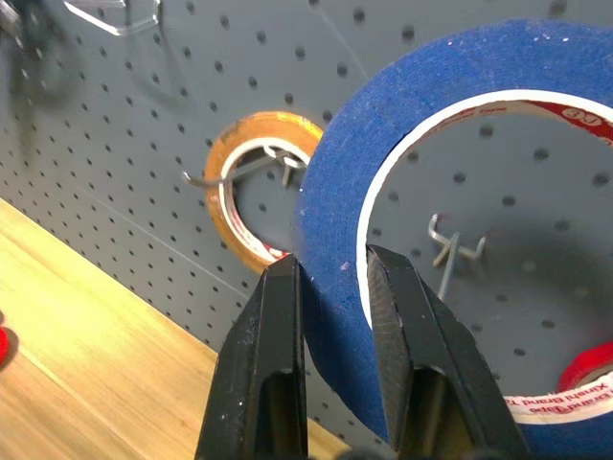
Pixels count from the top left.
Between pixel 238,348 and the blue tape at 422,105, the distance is 2.9 in.
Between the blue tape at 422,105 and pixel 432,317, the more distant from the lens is the blue tape at 422,105.
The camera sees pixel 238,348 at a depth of 2.7 in.
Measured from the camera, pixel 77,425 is 11.5 in away.
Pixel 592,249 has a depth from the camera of 6.6 in.
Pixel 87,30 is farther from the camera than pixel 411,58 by 5.8 in.
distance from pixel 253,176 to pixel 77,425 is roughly 9.5 in
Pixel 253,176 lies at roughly 9.3 in from the camera.
